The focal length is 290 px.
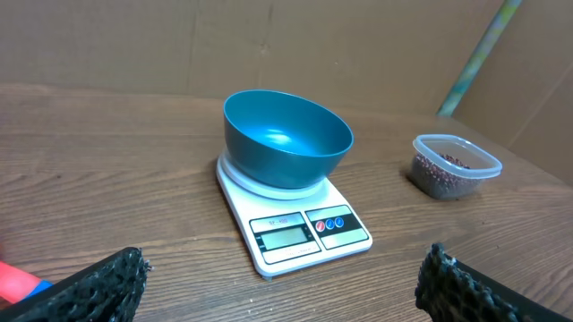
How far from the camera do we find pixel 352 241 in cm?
34.0

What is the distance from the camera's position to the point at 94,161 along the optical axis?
0.36 meters

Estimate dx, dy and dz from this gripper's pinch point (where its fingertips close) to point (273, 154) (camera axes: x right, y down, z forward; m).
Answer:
(-0.014, -0.041, 0.207)

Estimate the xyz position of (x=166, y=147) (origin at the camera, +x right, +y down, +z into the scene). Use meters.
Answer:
(-0.178, -0.021, 0.426)

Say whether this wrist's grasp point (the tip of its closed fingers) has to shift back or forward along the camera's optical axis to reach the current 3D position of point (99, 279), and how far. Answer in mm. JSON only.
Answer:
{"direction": "back", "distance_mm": 22}

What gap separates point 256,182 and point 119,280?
0.863 feet

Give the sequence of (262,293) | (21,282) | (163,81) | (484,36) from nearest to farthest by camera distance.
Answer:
(21,282)
(262,293)
(163,81)
(484,36)

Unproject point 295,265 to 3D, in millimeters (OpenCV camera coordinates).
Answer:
(7, 104, 292)

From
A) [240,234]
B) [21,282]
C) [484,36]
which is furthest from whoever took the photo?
[484,36]

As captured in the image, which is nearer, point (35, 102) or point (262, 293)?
point (262, 293)

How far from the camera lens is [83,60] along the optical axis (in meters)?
0.49

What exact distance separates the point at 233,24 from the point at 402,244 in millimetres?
487

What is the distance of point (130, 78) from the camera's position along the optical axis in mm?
533

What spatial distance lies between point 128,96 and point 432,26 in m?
0.76

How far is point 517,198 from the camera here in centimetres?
59.6

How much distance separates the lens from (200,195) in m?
0.36

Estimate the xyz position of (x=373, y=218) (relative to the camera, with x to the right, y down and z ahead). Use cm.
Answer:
(12.2, 8.1, 41.2)

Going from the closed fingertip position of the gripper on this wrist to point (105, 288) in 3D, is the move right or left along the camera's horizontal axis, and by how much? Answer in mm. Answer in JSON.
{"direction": "left", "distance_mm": 47}

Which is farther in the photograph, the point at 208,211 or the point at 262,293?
the point at 208,211

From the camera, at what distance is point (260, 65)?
630mm

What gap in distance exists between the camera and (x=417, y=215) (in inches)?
17.67

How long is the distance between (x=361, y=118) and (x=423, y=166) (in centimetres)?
28.1

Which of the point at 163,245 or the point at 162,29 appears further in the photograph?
the point at 162,29

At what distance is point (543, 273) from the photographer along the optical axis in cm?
40.9

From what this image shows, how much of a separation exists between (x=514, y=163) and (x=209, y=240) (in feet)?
2.76

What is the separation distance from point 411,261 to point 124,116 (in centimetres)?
47.2

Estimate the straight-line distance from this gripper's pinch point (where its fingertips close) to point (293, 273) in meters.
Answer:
0.22
